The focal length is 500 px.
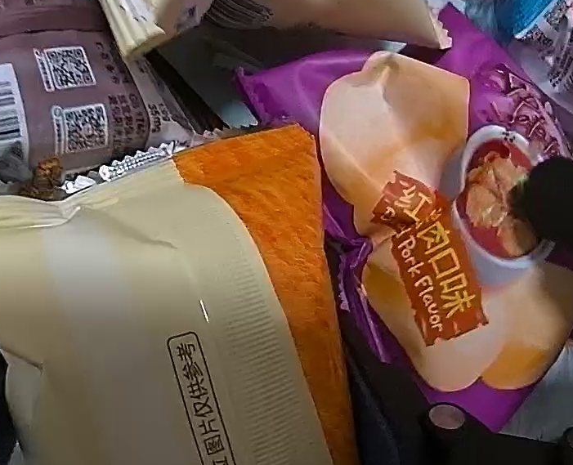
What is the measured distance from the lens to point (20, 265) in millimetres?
74

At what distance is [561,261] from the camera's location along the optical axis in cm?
11.7

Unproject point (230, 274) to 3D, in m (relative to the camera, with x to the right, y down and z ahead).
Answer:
(-0.009, 0.007, 0.086)

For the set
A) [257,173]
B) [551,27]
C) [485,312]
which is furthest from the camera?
[551,27]

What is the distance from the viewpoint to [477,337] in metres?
0.12

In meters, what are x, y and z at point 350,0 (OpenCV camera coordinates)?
(0.020, -0.064, 0.132)

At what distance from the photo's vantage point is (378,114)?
0.13 m

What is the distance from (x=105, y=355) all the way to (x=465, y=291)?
0.287 feet

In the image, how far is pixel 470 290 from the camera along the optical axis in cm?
12.1

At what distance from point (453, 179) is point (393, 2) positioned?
0.05m

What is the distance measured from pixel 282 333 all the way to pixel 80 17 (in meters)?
0.08

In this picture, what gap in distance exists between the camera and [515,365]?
0.389 feet

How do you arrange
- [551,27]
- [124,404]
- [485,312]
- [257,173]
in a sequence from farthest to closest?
[551,27] → [485,312] → [257,173] → [124,404]

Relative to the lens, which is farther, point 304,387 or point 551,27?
point 551,27

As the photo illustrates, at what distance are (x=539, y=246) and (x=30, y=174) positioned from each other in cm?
12.1

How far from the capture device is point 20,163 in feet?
0.30

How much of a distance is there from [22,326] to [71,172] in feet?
0.13

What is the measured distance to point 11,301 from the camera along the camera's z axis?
0.239 ft

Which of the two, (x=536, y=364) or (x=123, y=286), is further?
(x=536, y=364)

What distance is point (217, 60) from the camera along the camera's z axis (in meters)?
0.18

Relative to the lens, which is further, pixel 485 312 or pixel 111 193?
pixel 485 312

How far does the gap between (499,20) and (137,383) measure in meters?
0.16

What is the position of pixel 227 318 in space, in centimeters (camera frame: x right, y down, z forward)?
(-1.0, 1.4, 8.4)
